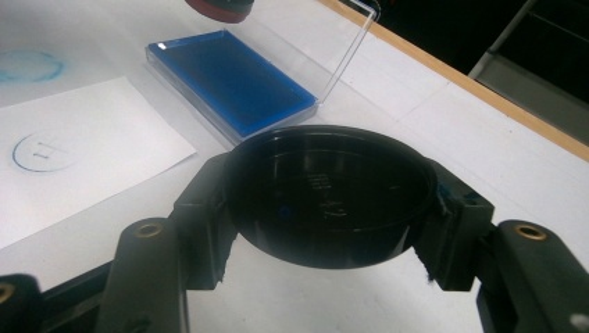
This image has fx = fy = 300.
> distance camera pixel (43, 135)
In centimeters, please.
about 19.5 cm
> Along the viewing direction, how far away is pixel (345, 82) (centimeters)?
about 32.8 cm
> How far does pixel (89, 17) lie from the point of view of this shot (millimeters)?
about 298 mm
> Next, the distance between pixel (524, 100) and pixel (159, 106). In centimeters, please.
about 172.6 cm
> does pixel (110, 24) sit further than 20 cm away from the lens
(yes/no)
yes
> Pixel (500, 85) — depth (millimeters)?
about 1463 mm
